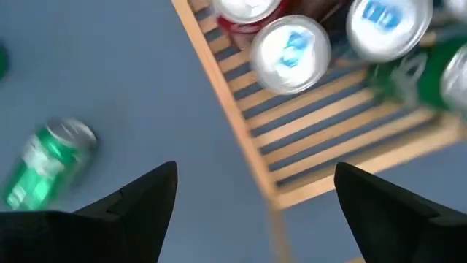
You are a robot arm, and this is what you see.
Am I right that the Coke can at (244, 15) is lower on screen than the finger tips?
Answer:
No.
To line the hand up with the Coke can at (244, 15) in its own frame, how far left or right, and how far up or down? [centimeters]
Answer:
Left by 0.4 cm; up by 7.5 cm.
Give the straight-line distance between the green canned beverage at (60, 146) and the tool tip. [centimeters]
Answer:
27.1 cm.
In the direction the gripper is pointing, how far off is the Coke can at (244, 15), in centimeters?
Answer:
9.4 cm.
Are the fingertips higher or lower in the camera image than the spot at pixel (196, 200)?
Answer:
Higher.
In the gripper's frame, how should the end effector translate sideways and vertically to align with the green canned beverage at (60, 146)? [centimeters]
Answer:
Left by 21.5 cm; down by 5.6 cm.
